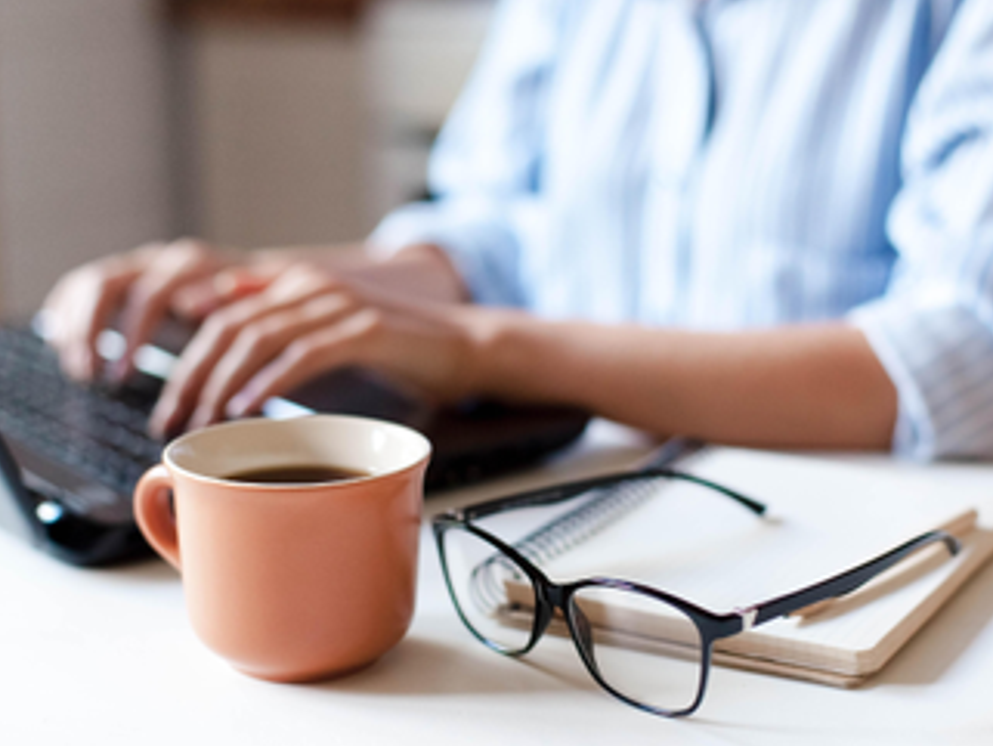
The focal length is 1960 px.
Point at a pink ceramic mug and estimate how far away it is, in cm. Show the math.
Pixel: (292, 540)
Edge pixels: (137, 490), (412, 580)
Size in pixels = √((412 − 137)² + (580 − 490)²) = 289 px
True size ≈ 9.3 cm
Depth = focal length × true size ÷ size in pixels = 1960 × 9.3 ÷ 289 = 63.1 cm
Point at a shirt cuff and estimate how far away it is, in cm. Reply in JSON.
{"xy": [954, 385], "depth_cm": 88.7}
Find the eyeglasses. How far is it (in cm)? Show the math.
Pixel: (607, 605)
Edge pixels: (447, 580), (954, 549)
Size in pixels = √((954 − 447)² + (580 − 549)²) = 508 px
True size ≈ 17.2 cm
Depth = focal length × true size ÷ size in pixels = 1960 × 17.2 ÷ 508 = 66.4 cm
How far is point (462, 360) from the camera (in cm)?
88.9
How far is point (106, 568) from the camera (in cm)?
73.2
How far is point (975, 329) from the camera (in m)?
0.906
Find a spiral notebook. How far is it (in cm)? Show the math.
Pixel: (781, 555)
Edge pixels: (527, 555), (991, 555)
Size in pixels = 991 − 527 = 464 px
True size ≈ 17.0 cm
Depth = focal length × true size ÷ size in pixels = 1960 × 17.0 ÷ 464 = 71.8 cm
